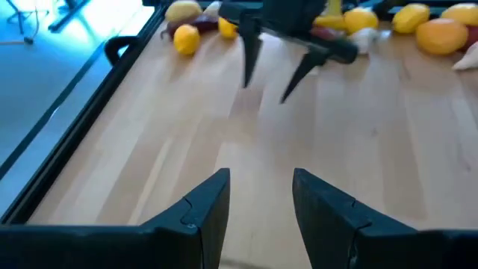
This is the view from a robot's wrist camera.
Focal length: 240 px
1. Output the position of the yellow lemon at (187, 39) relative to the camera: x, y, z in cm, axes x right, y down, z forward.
(-11.0, -19.8, 49.1)
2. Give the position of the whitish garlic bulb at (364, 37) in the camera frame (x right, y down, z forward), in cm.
(22.8, -18.4, 44.4)
